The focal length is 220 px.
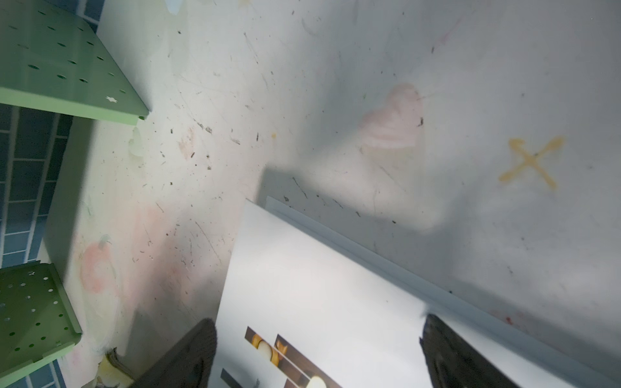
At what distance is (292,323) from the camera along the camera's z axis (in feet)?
0.477

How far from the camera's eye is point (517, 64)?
0.102 meters

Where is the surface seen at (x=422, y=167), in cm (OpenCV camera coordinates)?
(6.2, -1.8, 12.5)

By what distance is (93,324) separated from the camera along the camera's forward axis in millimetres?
408

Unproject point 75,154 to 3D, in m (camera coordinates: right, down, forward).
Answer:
(-0.396, -0.073, 0.362)

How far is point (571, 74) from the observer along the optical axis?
9.4 centimetres

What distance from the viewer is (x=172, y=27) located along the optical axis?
0.701 feet

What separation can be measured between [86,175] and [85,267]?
16.5 centimetres

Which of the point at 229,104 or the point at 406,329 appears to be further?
the point at 229,104

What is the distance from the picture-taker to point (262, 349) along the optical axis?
0.161 m

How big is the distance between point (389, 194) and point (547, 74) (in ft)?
0.279

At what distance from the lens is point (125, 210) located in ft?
0.984

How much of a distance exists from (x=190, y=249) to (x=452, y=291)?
24.3 cm

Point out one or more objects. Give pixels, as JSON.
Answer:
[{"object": "light green shelf", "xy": [49, 67]}]

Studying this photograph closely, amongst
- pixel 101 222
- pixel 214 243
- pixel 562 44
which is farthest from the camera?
pixel 101 222

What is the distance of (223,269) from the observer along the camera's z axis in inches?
8.54

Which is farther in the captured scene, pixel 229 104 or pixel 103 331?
pixel 103 331

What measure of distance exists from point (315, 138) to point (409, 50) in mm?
72
